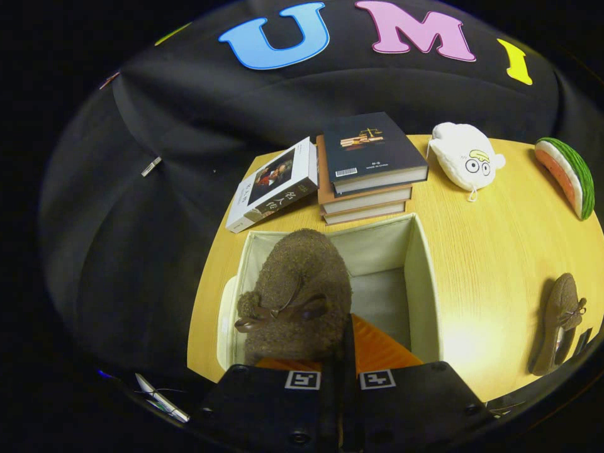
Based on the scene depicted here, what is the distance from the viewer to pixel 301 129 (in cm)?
65.2

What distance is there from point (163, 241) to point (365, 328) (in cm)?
87.2

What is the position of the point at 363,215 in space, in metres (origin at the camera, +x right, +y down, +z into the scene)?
(0.121, -0.026, 0.394)

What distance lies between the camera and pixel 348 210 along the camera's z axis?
1.234 feet

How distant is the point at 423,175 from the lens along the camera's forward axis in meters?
0.300

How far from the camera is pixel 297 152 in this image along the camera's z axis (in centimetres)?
45.0

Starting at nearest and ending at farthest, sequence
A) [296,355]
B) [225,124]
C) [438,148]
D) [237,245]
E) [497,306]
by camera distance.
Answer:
[296,355], [497,306], [438,148], [237,245], [225,124]

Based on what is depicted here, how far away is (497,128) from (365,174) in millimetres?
714

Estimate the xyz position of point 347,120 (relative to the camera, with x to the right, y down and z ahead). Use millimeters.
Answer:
(103, -316, 459)

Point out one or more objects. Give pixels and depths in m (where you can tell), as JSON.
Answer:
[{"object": "open storage box", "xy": [422, 277]}, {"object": "table", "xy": [497, 251], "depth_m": 0.247}]

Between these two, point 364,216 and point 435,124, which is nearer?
point 364,216

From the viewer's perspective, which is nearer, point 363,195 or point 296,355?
point 296,355

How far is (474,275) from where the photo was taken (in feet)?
0.819

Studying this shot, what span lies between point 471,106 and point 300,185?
0.684 m

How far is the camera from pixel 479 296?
22.6 centimetres

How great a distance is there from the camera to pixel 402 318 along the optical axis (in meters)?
0.256

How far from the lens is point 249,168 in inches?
27.82

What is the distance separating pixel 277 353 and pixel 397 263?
0.248m
